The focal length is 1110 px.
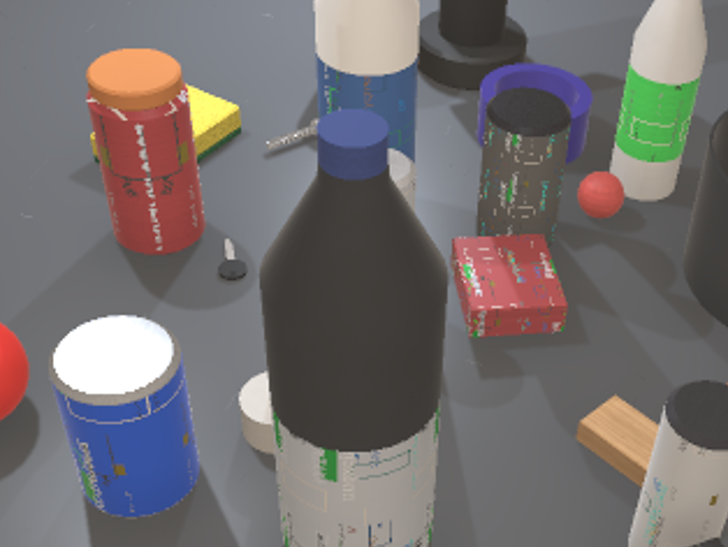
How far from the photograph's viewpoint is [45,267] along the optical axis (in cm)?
89.4

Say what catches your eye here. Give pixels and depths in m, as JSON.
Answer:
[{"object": "ball", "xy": [601, 195], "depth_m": 0.922}, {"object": "jar", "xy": [147, 149], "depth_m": 0.838}, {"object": "bottle", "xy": [664, 70], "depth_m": 0.891}]

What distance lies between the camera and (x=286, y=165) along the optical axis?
1.004 m

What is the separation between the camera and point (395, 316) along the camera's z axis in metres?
0.495

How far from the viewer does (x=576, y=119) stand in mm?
985

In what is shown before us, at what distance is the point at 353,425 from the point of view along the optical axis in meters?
0.530

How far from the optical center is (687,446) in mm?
582

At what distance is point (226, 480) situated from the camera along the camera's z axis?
728mm
